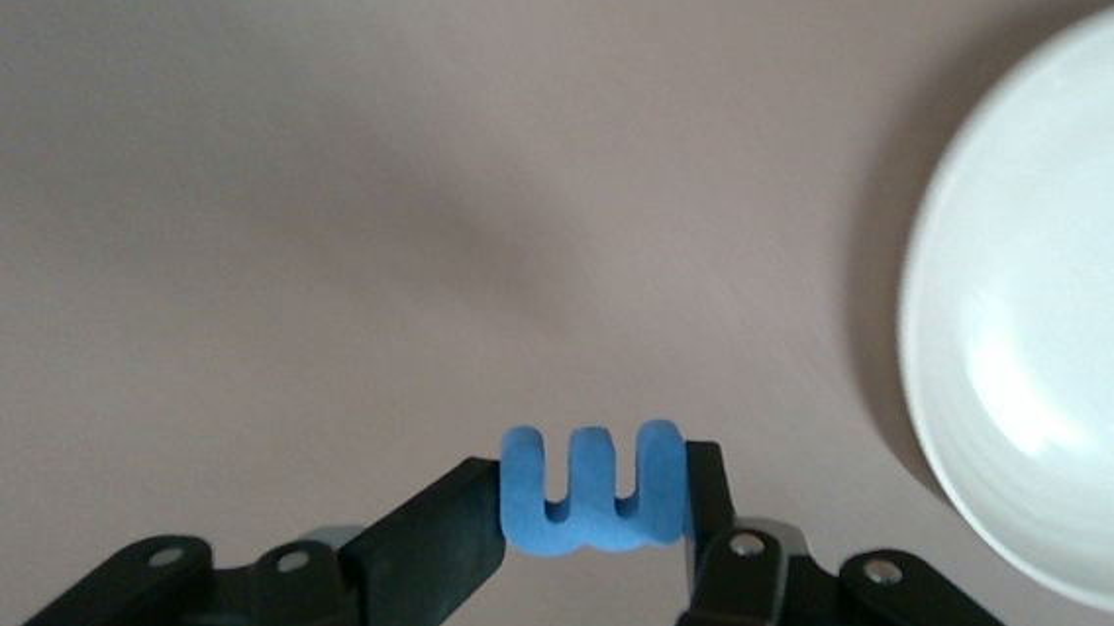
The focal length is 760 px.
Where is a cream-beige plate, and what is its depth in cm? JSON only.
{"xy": [1097, 314], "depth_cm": 25.9}
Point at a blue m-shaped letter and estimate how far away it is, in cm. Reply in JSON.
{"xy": [589, 491], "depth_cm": 14.4}
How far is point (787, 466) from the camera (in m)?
0.259
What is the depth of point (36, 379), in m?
0.231
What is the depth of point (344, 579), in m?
0.106
